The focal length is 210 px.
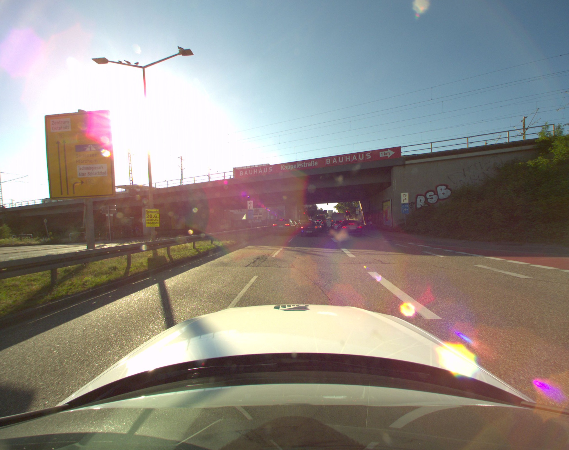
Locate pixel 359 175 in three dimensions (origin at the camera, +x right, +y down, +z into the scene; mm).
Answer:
(7623, -5085, 22835)

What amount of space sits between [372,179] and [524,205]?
40.4 ft

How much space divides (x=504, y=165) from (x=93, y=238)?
4578 cm

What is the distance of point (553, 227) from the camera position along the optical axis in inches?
380

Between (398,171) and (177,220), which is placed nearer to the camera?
(398,171)

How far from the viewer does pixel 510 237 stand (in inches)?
419

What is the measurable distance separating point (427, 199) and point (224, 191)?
23.5m

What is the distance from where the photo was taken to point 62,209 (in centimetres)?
4334

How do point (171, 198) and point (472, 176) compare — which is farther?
point (171, 198)

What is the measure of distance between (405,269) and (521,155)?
63.1 feet

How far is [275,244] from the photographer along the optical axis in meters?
13.6

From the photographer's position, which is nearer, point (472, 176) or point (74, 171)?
point (74, 171)

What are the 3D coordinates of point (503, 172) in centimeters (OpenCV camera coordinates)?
(1604, -379, 1589)

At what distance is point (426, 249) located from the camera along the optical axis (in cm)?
991

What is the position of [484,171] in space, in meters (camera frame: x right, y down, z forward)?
(16.17, -4.21, 17.57)

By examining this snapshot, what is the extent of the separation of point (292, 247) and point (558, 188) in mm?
13794

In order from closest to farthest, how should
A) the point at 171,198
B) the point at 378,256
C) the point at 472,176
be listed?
1. the point at 378,256
2. the point at 472,176
3. the point at 171,198

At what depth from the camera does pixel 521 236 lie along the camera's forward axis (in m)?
10.4

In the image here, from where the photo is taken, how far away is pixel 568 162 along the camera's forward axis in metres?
13.0

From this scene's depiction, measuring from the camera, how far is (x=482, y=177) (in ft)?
57.7

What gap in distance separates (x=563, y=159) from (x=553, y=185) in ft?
14.2

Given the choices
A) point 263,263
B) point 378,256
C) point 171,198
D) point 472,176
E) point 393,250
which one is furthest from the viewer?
point 171,198

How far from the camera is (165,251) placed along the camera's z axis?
954 centimetres
